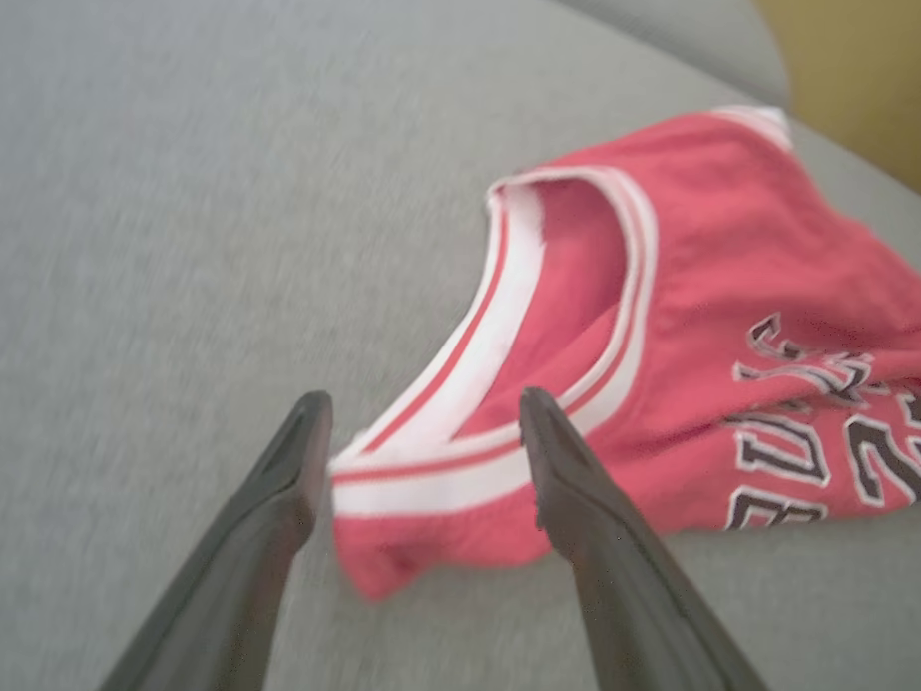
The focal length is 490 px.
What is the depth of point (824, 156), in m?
0.397
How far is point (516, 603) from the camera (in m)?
0.161
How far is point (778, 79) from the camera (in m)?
0.607
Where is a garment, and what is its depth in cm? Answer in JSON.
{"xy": [769, 383], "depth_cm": 19.1}
